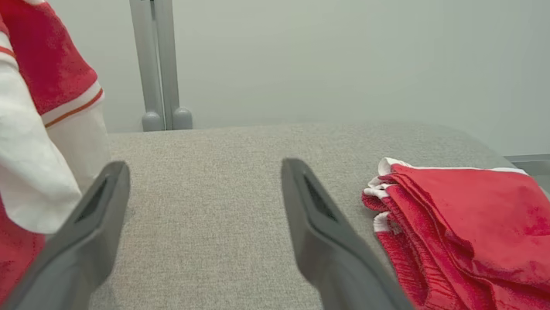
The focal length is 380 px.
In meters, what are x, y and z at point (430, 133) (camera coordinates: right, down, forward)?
(0.175, -0.026, 0.486)

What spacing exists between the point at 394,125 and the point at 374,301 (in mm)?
444

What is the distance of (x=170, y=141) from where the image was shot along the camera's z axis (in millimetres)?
429

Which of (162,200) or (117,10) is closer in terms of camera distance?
(162,200)

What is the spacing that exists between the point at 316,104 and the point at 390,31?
0.184 meters

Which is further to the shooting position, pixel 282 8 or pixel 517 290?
pixel 282 8

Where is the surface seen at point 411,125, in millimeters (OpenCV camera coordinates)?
(160, -36, 501)

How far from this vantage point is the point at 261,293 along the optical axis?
0.268 metres

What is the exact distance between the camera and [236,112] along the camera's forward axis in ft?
2.539

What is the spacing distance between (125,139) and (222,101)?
0.348 m

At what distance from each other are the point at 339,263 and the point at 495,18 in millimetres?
829

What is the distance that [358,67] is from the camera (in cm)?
77.1

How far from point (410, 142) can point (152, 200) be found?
0.292 meters

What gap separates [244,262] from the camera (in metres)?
0.286

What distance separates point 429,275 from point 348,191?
121 millimetres

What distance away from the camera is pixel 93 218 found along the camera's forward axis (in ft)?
0.269

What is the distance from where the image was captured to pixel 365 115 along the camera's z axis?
0.834 m

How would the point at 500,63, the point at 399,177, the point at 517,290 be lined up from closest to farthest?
the point at 517,290
the point at 399,177
the point at 500,63

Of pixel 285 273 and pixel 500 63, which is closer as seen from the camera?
pixel 285 273

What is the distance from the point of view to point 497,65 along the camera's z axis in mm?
823

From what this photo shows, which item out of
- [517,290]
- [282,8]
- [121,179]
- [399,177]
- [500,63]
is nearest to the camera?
[121,179]

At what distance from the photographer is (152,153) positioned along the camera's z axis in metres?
0.397

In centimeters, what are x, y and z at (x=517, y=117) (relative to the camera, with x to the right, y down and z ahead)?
(49.6, -8.0, 90.3)
